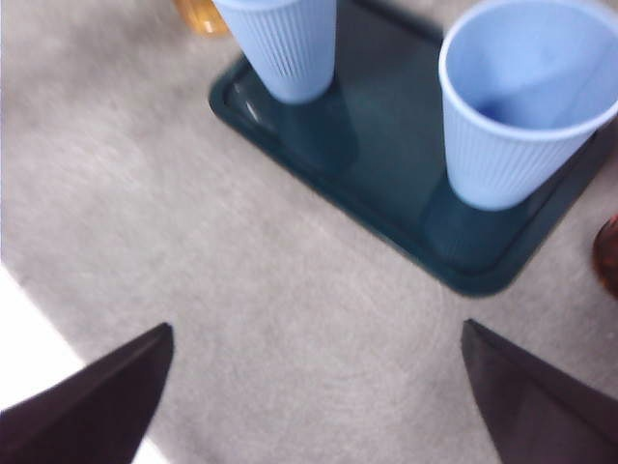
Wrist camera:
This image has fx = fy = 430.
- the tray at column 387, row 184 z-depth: 30.6 cm
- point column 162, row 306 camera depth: 30.4 cm
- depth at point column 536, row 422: 8.7 cm
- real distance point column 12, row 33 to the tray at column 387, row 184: 40.5 cm
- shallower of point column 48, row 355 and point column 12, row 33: point column 48, row 355
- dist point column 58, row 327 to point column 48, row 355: 2.0 cm
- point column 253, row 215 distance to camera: 31.8 cm
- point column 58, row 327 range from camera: 31.1 cm
